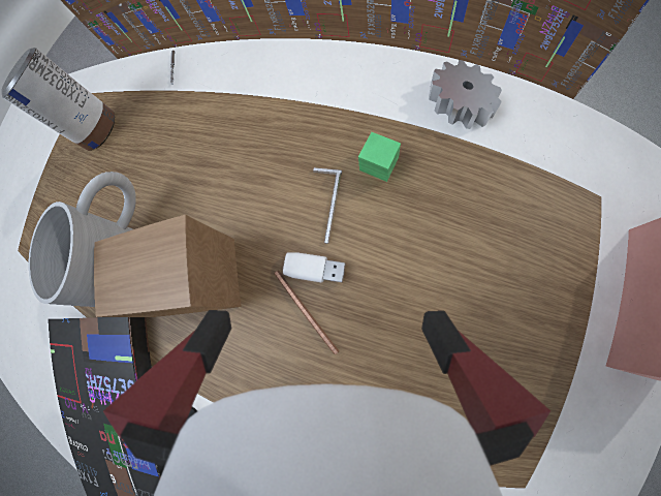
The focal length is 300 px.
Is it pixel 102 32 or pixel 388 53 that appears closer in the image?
pixel 388 53

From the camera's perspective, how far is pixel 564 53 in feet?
1.123

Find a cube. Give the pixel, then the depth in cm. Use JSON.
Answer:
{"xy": [379, 156], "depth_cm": 17.8}

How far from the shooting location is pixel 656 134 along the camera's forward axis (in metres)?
0.951

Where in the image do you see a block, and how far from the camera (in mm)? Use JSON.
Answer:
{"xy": [165, 271], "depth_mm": 139}

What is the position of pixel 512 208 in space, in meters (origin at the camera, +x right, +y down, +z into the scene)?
(0.126, -0.027, 0.180)

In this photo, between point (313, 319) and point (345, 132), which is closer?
point (313, 319)

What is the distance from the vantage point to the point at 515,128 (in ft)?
0.622

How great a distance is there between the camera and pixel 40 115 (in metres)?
0.164

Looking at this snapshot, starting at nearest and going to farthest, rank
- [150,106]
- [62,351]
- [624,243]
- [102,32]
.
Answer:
[624,243]
[62,351]
[150,106]
[102,32]

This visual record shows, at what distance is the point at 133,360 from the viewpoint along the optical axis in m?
0.178

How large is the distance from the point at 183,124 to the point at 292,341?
8.11 inches

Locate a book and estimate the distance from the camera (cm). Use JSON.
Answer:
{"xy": [89, 388], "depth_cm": 17.8}

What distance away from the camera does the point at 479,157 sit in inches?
7.46

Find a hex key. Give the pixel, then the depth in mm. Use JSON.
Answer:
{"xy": [334, 199], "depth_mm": 195}

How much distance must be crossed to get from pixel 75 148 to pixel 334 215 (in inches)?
13.05

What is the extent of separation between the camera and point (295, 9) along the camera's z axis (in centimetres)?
45.5

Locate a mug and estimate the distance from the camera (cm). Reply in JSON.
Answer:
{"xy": [83, 241], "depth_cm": 14.6}

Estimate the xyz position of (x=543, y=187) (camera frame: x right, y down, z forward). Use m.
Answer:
(0.156, -0.044, 0.179)

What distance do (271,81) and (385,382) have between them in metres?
0.247

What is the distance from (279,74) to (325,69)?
0.132 ft

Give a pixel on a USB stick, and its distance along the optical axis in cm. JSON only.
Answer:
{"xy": [313, 268], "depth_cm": 18.2}

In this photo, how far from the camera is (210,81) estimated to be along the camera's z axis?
23.7cm
